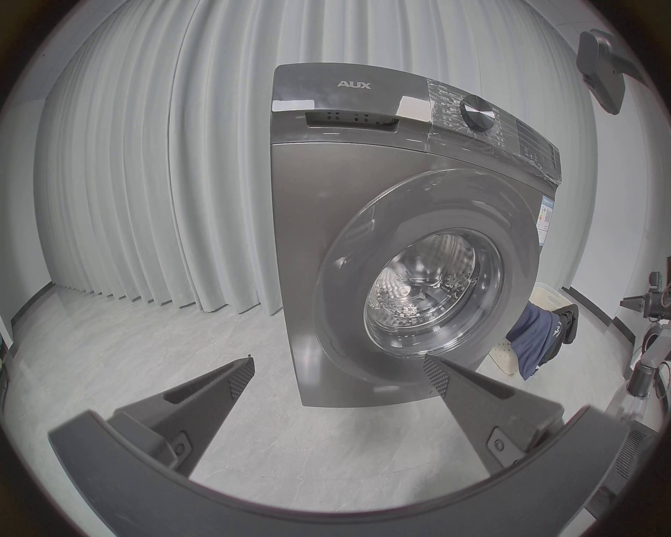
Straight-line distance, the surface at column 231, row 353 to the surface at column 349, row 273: 75 cm.
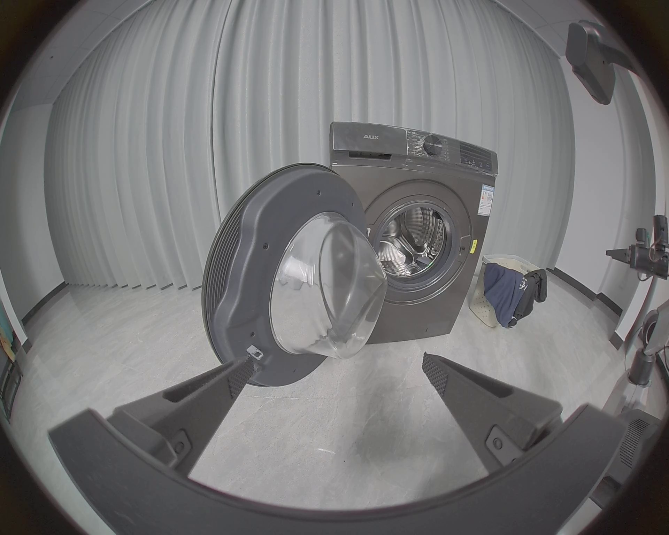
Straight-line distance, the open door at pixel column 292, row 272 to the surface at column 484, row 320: 114 cm.
